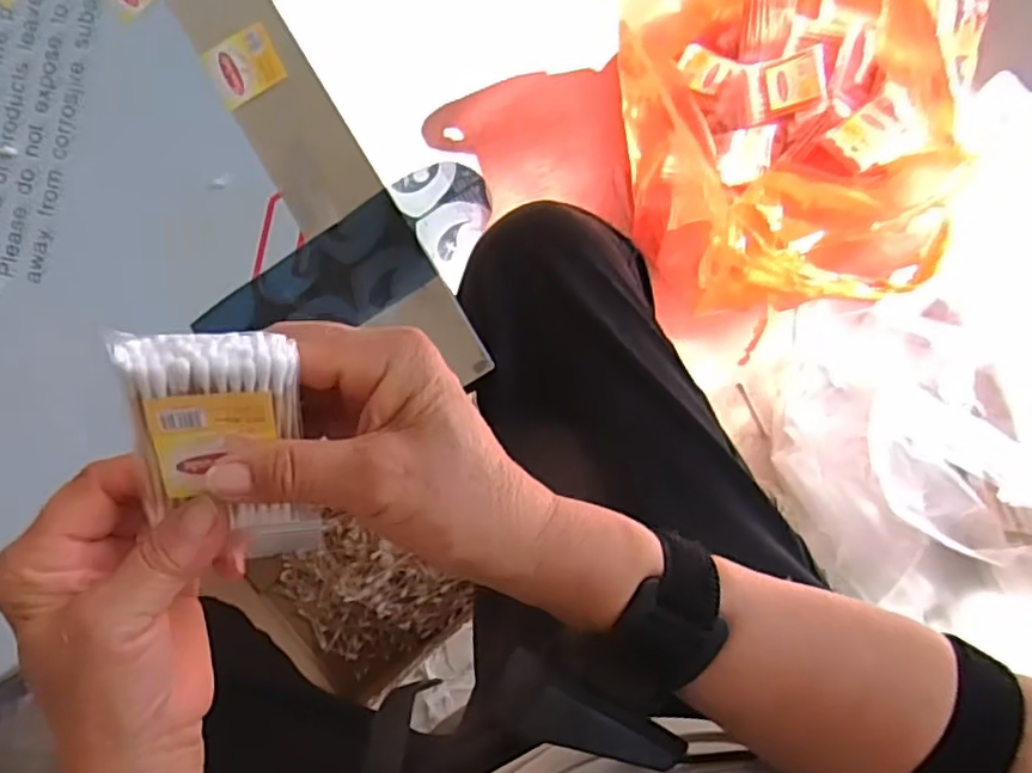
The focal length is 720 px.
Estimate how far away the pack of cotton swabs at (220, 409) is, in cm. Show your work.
Edge pixels: (244, 332), (245, 558)
True span ≈ 7.9 cm
Apparent span = √((245 − 244)² + (558 − 332)²) = 226 px
Depth = focal length × true span / apparent span = 720 × 7.9 / 226 = 25.2 cm
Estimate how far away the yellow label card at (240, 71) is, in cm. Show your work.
Edge pixels: (215, 83), (275, 48)
True span ≈ 4.2 cm
Apparent span = √((275 − 215)² + (83 − 48)²) = 69 px
Depth = focal length × true span / apparent span = 720 × 4.2 / 69 = 43.8 cm
